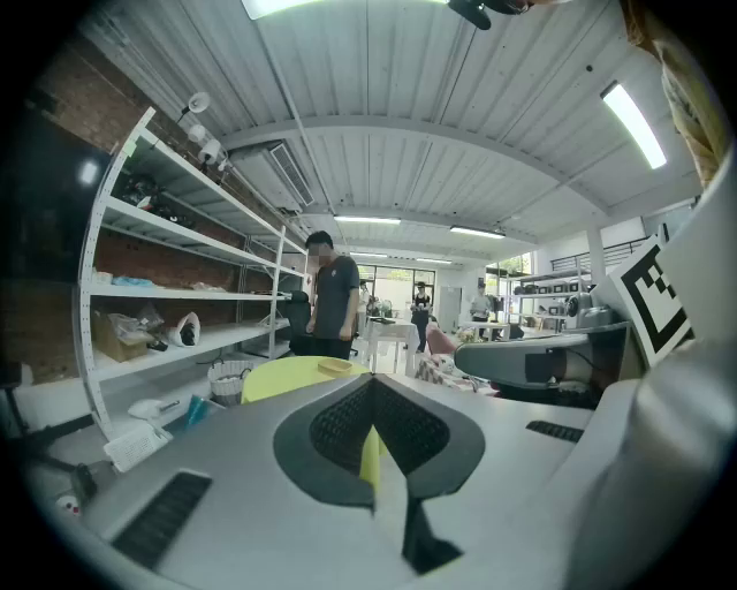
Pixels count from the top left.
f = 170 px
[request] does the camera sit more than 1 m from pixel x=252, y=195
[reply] Yes.
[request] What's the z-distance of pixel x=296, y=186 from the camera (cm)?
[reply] Maybe 223.0 cm.
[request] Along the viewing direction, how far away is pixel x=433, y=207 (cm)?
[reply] Roughly 309.7 cm.
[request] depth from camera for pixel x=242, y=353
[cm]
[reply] Depth: 210.8 cm.
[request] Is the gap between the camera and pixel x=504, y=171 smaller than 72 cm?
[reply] No.
